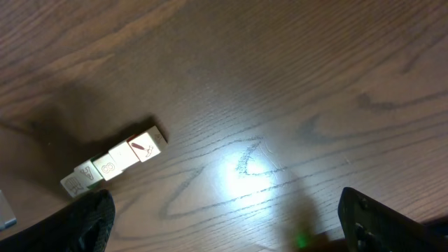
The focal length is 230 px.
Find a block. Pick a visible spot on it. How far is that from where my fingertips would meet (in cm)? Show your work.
Where the fingertips would meet: at (221, 208), depth ≈ 9.5 cm
Block: at (105, 164), depth ≈ 28.7 cm
Ahead = object depth - fingertip depth = 28.7 - 9.5 = 19.2 cm
Right of the fingertips ≈ -14.8 cm
Down from the fingertips ≈ 1.5 cm
Total distance = sqrt(ahead^2 + right^2 + down^2) = sqrt(19.2^2 + (-14.8)^2 + 1.5^2) = 24.3 cm
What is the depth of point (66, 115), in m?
0.307
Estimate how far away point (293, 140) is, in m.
0.284
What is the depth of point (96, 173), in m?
0.292
